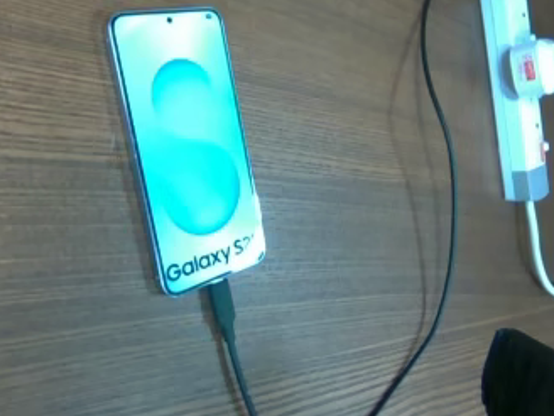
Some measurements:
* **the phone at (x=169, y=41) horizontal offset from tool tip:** left 3.1 cm
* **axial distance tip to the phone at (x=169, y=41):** 21.2 cm
